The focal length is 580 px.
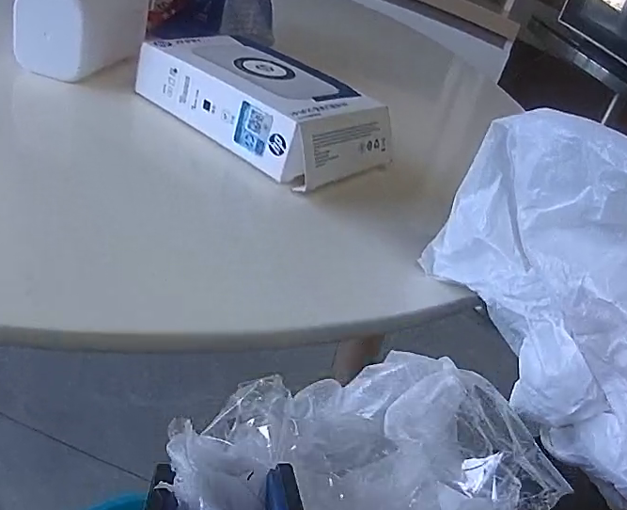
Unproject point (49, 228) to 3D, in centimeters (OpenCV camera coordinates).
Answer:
(-9.3, -1.2, 19.2)

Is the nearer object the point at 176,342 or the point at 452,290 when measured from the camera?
the point at 176,342

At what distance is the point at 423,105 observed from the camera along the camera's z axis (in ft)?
1.411

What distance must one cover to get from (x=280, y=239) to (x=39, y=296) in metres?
0.096

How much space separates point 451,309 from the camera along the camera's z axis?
0.756ft

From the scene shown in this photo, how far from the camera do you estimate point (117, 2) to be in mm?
290

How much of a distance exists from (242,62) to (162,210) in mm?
110

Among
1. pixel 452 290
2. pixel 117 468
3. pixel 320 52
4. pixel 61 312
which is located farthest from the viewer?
pixel 117 468

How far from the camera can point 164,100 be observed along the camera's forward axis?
286 millimetres

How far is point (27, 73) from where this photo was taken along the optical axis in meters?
0.297

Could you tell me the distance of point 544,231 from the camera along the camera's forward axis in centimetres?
20.8

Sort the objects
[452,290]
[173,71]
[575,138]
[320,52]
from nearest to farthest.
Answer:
1. [575,138]
2. [452,290]
3. [173,71]
4. [320,52]

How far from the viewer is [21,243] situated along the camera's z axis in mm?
181

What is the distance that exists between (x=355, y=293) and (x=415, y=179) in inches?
4.74

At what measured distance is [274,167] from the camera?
0.831 feet

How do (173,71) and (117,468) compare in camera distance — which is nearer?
(173,71)

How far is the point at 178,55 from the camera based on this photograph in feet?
0.912

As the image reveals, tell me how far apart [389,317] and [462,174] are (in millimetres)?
162

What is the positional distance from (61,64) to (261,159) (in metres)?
0.131

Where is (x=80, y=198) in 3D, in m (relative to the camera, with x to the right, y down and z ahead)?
(-0.089, -0.024, 0.212)

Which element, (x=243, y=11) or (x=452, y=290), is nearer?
(x=452, y=290)

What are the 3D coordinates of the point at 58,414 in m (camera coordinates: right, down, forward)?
(-0.436, 0.269, 0.898)

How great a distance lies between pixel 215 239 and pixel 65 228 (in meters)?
0.056
